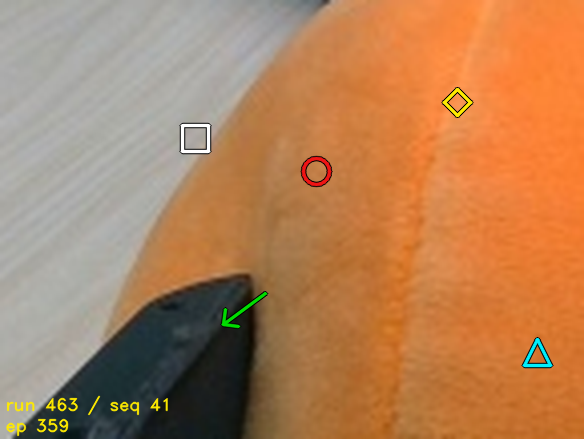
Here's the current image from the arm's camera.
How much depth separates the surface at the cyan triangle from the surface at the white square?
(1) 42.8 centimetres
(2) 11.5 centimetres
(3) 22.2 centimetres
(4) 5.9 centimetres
3
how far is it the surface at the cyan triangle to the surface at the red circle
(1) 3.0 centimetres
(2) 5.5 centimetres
1
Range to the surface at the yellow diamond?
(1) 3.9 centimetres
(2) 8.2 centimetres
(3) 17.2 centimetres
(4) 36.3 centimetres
2
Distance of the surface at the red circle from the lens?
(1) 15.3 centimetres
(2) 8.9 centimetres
2
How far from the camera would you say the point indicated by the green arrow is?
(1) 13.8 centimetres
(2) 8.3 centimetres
2
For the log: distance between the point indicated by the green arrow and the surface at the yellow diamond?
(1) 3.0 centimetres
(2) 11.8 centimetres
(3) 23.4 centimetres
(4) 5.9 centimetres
1
